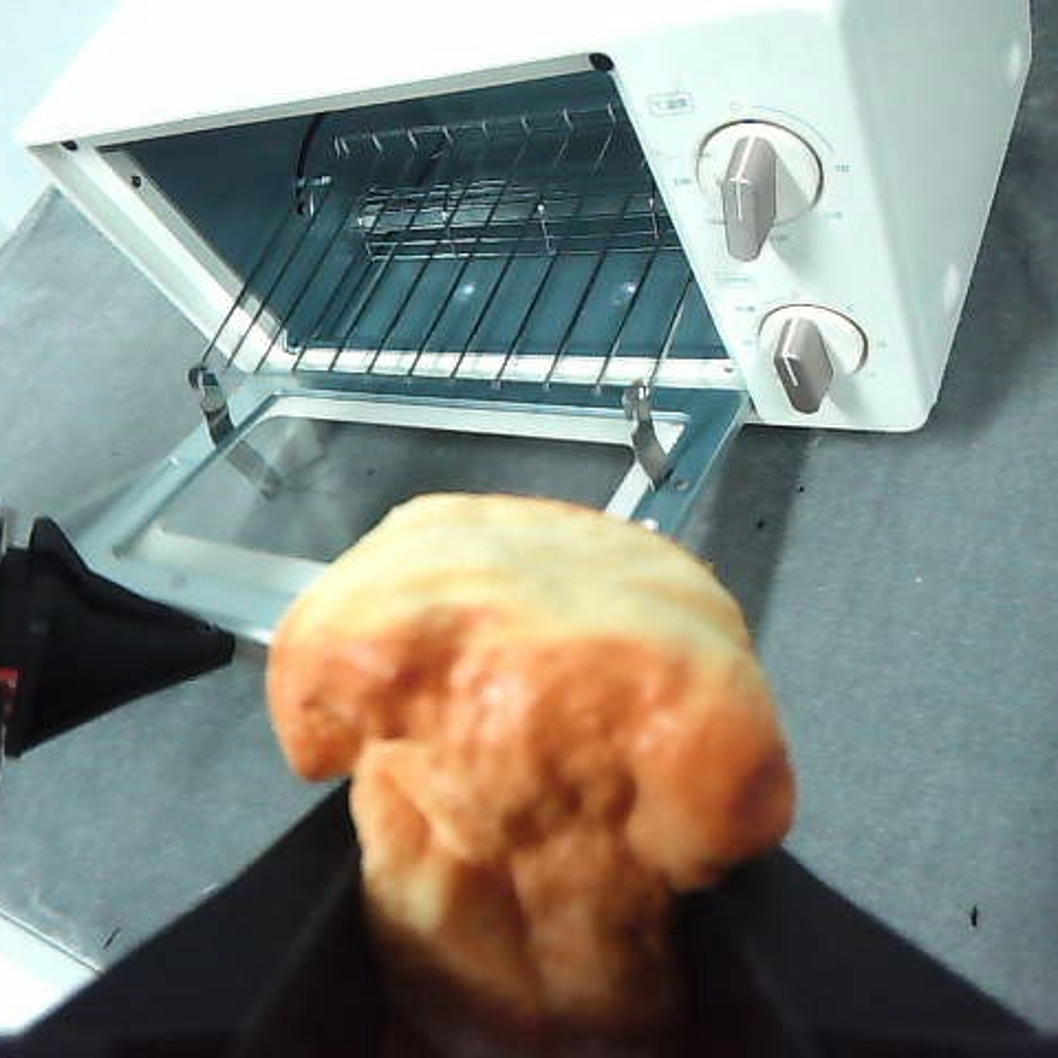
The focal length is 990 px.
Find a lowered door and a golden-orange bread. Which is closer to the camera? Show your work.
Lowered door: pixel (327, 497), depth ≈ 53.1 cm
Golden-orange bread: pixel (534, 739), depth ≈ 7.8 cm
Compare the depths: 7.8 < 53.1
Answer: golden-orange bread
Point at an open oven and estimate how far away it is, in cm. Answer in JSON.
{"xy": [898, 199], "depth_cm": 29.2}
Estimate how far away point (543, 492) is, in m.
0.467
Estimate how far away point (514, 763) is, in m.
0.078
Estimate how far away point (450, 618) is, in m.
0.083
